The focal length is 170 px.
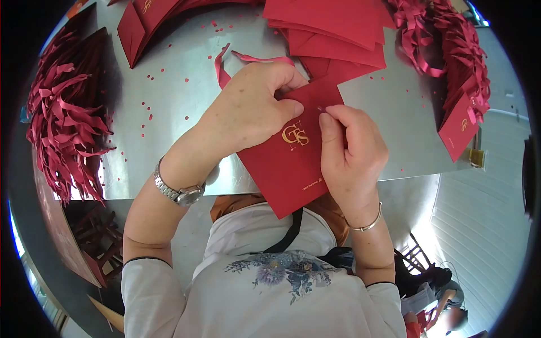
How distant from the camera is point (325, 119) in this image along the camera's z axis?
158mm

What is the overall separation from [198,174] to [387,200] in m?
1.450

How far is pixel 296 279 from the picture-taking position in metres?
0.186

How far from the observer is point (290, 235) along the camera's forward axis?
0.305 meters

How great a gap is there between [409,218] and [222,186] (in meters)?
1.814

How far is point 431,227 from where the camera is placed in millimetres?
1413

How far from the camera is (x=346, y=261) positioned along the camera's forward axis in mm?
333

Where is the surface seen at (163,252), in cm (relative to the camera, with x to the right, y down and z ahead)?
(-14.9, 10.1, 18.3)

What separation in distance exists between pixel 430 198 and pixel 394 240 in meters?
0.627

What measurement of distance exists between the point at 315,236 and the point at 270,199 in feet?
0.506

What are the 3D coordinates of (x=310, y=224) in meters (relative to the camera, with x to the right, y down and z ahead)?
(0.076, 0.095, 0.338)

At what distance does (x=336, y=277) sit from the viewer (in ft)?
0.671

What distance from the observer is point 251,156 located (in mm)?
207

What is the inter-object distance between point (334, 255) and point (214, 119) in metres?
0.345

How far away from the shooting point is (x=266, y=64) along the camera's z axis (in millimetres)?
123

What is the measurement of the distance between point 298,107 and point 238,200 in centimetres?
25.4

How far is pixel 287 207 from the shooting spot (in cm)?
22.8

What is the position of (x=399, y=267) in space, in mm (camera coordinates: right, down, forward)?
(1374, 976, 1305)
